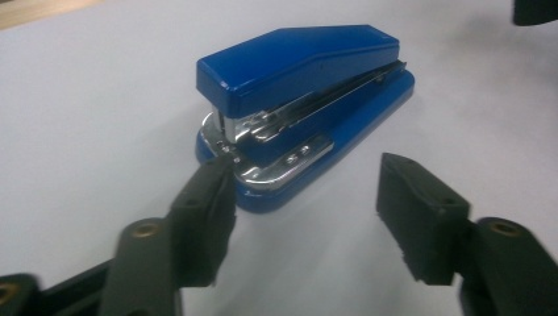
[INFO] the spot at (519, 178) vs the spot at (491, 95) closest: The spot at (519, 178)
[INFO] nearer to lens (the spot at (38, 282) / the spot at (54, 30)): The spot at (38, 282)
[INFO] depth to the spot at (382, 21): 234 millimeters
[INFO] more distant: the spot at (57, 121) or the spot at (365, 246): The spot at (57, 121)
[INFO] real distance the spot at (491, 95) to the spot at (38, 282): 234 millimeters
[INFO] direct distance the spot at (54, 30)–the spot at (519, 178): 311 millimeters
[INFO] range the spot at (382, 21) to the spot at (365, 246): 194 millimeters
